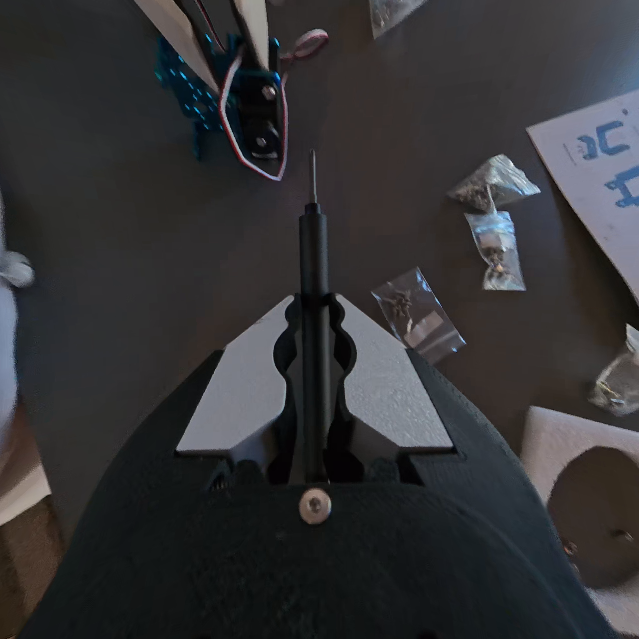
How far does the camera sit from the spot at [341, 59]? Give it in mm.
205 mm from the camera.
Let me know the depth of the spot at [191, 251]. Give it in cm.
17.5 cm, roughly.
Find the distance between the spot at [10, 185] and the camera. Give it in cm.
About 16.9 cm.
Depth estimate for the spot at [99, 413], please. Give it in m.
The depth is 0.157 m.
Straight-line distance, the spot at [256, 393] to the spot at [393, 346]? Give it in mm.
It's about 50 mm.
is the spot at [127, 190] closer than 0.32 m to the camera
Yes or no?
yes
